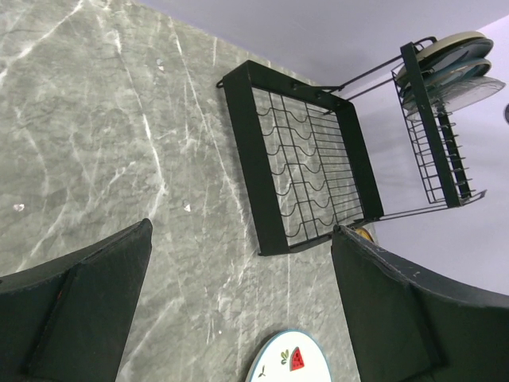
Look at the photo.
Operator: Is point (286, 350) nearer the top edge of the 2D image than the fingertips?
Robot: no
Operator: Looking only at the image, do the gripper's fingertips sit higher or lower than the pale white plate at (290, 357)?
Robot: higher
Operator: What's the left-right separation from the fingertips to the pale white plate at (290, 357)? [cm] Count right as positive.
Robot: +6.0
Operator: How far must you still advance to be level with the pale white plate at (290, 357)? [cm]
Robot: 2.2
